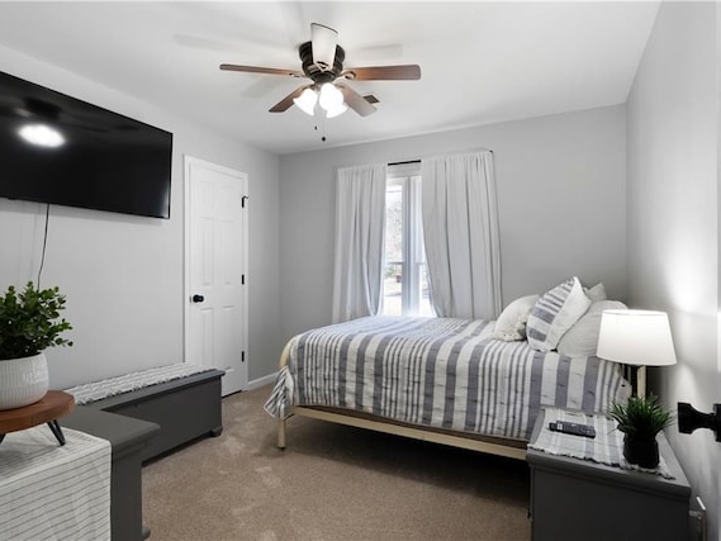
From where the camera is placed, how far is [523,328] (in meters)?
2.60

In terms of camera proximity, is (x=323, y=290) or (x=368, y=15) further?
(x=323, y=290)

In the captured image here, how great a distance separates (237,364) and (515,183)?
3312 mm

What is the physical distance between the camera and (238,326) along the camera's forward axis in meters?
4.14

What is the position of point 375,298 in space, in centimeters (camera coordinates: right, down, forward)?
(17, 30, 413)

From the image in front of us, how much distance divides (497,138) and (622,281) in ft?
5.49

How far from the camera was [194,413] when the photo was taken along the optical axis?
2.92 meters

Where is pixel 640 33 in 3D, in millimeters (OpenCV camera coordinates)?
(1600, -1353, 2171)

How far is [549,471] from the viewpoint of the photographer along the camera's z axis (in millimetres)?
1407

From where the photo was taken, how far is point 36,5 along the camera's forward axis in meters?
2.04

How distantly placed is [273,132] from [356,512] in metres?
3.35

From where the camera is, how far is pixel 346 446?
2.87 metres

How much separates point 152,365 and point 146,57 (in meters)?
2.29

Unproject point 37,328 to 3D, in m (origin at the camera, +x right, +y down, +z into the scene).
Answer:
(-0.87, 0.16, 1.08)

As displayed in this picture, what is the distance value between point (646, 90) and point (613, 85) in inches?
23.5

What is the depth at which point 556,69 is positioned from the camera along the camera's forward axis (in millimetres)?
2611

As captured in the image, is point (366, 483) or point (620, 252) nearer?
point (366, 483)

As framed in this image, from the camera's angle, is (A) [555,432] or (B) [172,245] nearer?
(A) [555,432]

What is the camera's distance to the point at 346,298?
13.8 ft

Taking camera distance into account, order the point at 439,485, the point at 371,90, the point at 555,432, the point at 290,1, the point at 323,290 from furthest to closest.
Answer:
the point at 323,290, the point at 371,90, the point at 439,485, the point at 290,1, the point at 555,432

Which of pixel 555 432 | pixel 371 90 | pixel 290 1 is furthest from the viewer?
pixel 371 90

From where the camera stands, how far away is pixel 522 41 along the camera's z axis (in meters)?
2.28

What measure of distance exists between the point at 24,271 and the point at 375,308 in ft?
9.26
